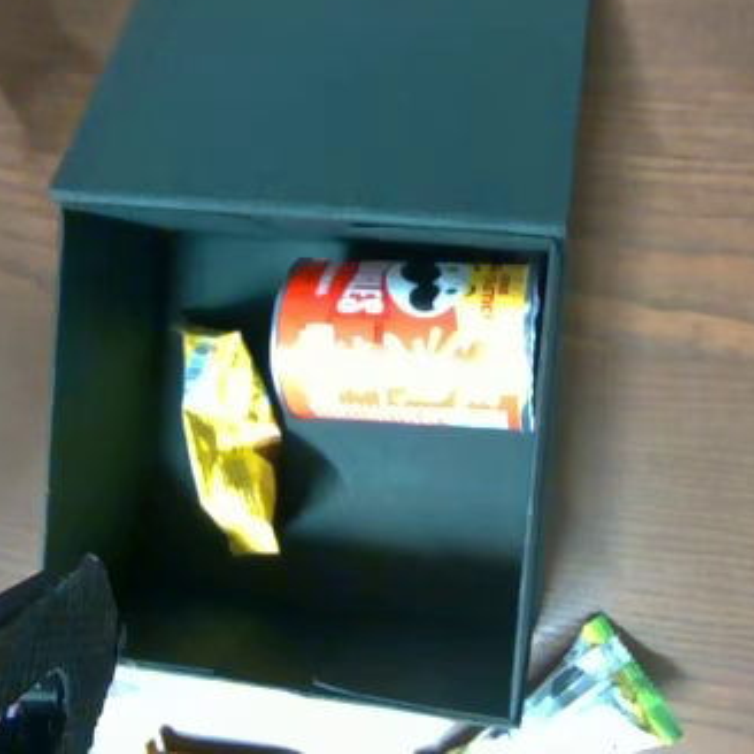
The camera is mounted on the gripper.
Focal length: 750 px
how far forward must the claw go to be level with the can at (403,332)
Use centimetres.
18.4 cm
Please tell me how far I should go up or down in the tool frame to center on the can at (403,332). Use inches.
1.7 in down
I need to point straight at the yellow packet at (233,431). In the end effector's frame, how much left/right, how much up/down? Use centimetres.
10.6 cm to the left / 10.7 cm down
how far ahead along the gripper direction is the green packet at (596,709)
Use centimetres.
15.5 cm
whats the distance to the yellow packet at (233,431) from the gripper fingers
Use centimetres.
26.3 cm
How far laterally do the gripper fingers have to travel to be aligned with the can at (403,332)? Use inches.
1.0 in to the left
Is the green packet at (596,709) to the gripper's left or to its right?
Right
